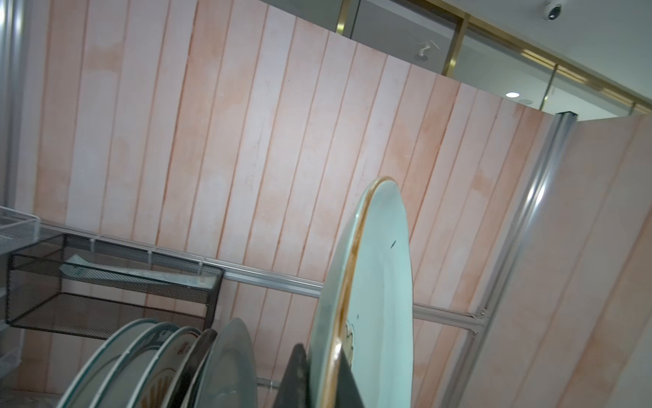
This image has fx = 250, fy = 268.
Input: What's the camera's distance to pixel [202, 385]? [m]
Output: 0.187 metres.
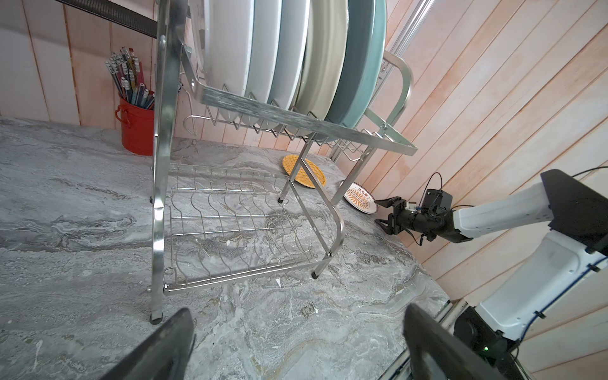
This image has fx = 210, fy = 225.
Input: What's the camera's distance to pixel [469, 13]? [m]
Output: 0.677 metres.
